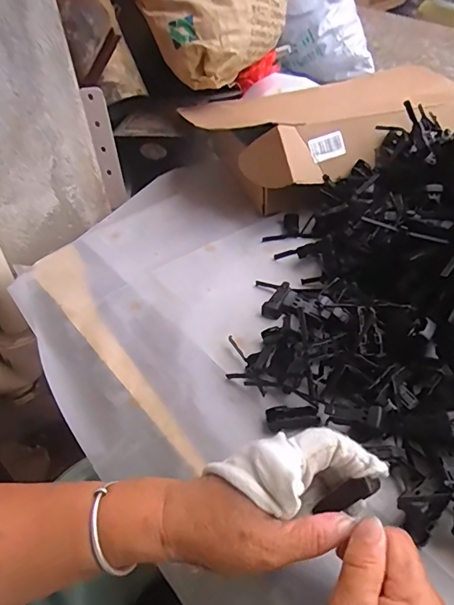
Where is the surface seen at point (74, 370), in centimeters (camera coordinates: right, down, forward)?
(-16.8, 7.9, 49.8)

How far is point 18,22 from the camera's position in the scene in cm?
56.8

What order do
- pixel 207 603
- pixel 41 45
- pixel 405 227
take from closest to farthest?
1. pixel 207 603
2. pixel 405 227
3. pixel 41 45

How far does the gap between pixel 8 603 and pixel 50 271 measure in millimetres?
417

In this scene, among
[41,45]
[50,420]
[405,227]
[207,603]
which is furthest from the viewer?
[50,420]

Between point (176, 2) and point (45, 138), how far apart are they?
0.288 meters

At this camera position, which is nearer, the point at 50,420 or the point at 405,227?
the point at 405,227

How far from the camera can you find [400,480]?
36.6cm

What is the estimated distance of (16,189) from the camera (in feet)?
2.178

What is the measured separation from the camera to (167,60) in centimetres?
74.4

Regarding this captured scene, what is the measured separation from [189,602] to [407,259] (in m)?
0.365

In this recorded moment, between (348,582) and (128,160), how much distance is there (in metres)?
0.726

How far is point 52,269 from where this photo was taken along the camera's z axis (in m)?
0.616

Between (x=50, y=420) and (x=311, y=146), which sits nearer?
(x=311, y=146)

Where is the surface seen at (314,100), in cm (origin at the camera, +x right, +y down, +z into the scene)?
(15.1, -34.4, 83.9)

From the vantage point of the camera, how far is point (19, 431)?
925 mm

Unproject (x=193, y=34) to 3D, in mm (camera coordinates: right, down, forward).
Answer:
(-52, -394, 724)

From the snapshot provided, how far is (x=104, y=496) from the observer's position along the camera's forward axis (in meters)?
0.290

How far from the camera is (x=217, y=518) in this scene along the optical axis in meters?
0.261

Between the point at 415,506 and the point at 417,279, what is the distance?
0.741 feet

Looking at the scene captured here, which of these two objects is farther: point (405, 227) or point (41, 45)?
point (41, 45)

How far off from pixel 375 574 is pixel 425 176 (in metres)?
0.459

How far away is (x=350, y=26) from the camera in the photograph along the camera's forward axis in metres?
1.079
